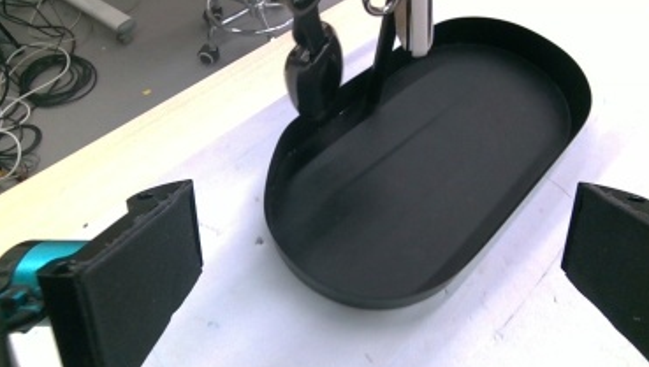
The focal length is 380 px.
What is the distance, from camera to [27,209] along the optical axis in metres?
0.296

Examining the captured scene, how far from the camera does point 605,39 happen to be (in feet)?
1.213

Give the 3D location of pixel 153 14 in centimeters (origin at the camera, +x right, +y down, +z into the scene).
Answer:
(-61.4, -60.9, 138.7)

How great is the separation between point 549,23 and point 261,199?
34.8cm

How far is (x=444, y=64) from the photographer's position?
0.346m

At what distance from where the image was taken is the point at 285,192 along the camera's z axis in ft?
0.916

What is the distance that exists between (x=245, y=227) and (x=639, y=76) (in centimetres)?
38.4

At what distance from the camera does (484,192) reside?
10.98 inches

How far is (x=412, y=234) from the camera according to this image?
10.35 inches

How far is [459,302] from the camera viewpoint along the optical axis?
239 mm

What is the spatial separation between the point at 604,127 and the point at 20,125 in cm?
136.3

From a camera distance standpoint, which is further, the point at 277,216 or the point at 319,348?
the point at 277,216

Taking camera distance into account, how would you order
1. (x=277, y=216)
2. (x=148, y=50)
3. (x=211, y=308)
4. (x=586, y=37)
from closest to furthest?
(x=211, y=308), (x=277, y=216), (x=586, y=37), (x=148, y=50)

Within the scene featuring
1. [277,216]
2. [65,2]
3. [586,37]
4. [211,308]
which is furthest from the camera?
[65,2]

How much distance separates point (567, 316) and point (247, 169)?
23.9 cm

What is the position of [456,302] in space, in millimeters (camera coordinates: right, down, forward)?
(84, 76, 239)

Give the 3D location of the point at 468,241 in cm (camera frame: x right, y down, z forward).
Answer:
(10.0, 4.0, 25.9)

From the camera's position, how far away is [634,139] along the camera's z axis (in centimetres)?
30.6

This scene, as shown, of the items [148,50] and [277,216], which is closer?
[277,216]

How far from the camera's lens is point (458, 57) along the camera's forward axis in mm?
350

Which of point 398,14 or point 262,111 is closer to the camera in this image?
point 398,14

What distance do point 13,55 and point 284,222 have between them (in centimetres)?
141.6

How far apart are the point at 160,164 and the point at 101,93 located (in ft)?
3.497
